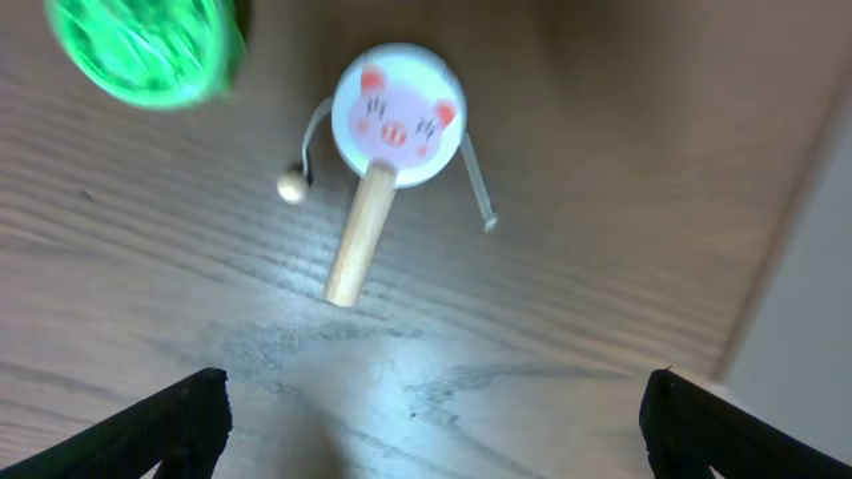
Am I closer to the pig-faced rattle drum @ 397,108 or to the green round toy @ 155,48?
The pig-faced rattle drum
